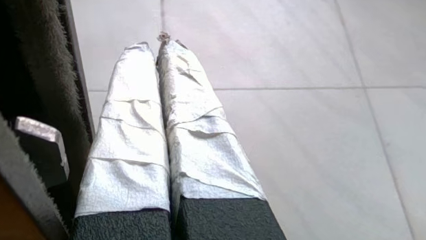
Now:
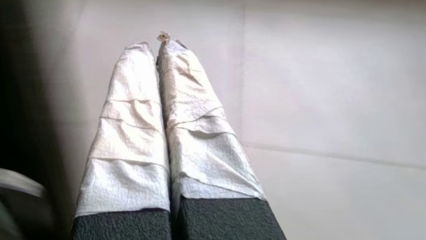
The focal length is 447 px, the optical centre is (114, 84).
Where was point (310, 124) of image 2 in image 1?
[235, 61]
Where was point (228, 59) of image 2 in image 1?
[152, 8]
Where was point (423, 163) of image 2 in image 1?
[341, 83]
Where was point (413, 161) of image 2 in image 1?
[332, 83]
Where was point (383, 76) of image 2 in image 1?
[300, 6]
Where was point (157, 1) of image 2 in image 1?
out of view
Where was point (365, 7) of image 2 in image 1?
out of view
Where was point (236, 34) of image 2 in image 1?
out of view
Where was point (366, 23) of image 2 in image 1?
out of view
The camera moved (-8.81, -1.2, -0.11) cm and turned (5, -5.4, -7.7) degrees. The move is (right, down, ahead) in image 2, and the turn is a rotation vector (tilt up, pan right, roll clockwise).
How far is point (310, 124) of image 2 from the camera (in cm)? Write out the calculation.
In image 1: (235, 61)
Lens distortion: small
Without the rotation = (235, 61) rotated by (-5, 5.4, 7.7) degrees = (281, 120)
Disparity in x = 281 − 310 = -29 px
Pixels from centre = 281 − 114 = 167 px
Depth = (focal length × move right − pixels from centre × move ahead) ÷ disparity = (447 × (-8.81) − 167 × (-0.11)) ÷ (-29) = (-3938.07 − (-18.37)) ÷ (-29) = -3919.7 ÷ (-29) = 135.2 cm
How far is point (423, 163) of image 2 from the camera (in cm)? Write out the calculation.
In image 1: (341, 83)
Lens distortion: too large to triangulate
Depth ≈ 124.8 cm
